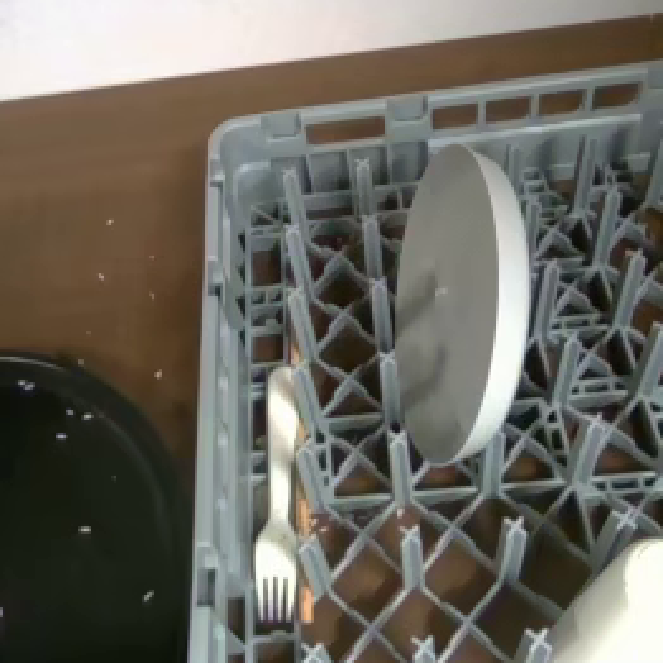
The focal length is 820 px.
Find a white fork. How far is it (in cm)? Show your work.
Position in the image: (277, 542)
Opposite edges: (272, 621), (284, 368)
Size in the image = sqrt((284 - 272)**2 + (621 - 368)**2) = 253 px
Physical size ~ 15.6 cm
Distance from the camera = focal length * physical size / size in the image = 820 * 15.6 / 253 = 50.6 cm
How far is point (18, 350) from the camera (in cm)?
63.1
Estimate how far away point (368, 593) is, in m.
0.48
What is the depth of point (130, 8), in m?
0.78
